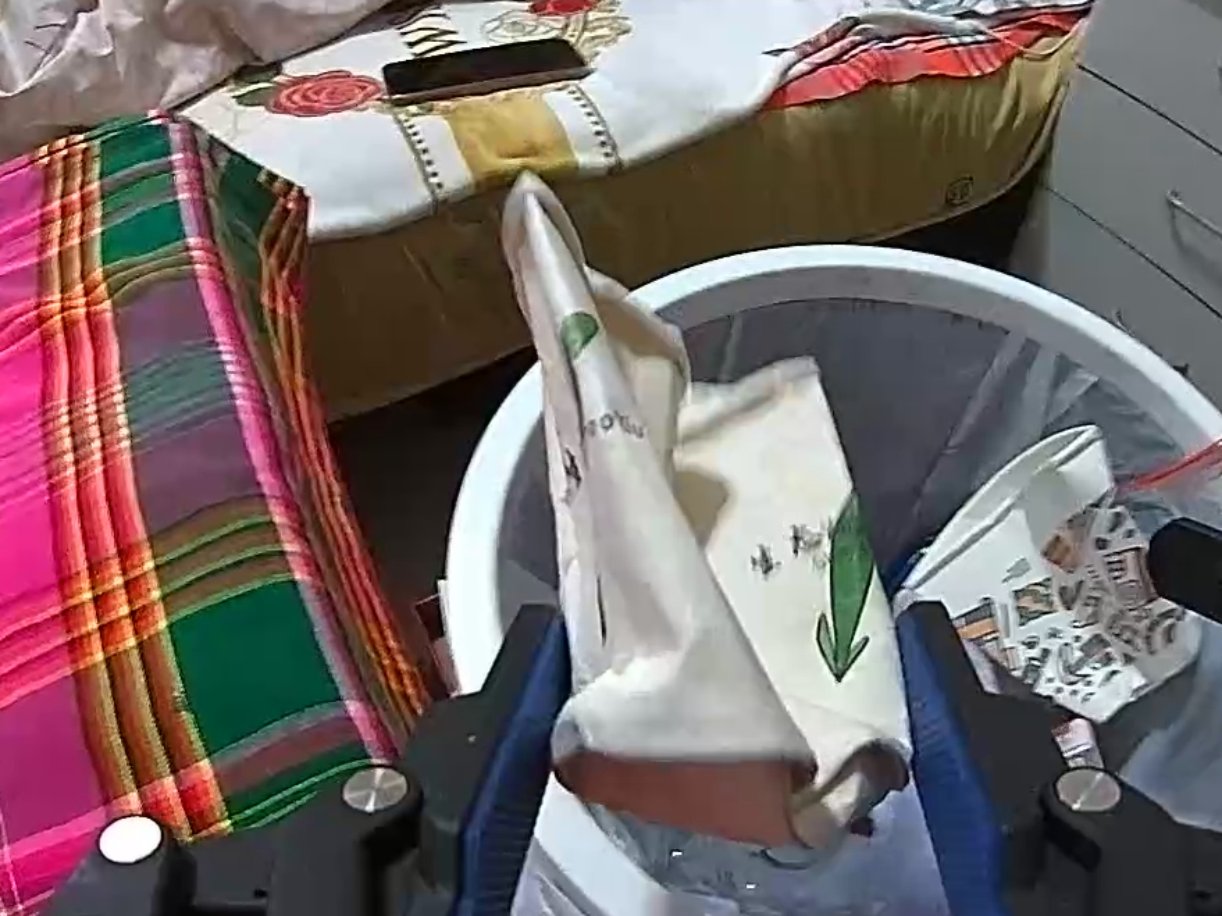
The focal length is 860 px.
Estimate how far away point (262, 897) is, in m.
0.062
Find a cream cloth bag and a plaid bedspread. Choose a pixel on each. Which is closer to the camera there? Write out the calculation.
Cream cloth bag: pixel (736, 667), depth ~ 9.4 cm
Plaid bedspread: pixel (71, 587), depth ~ 17.4 cm
Compare the depths: 9.4 < 17.4
Answer: cream cloth bag
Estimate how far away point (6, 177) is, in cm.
29.1
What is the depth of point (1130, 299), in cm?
78.9
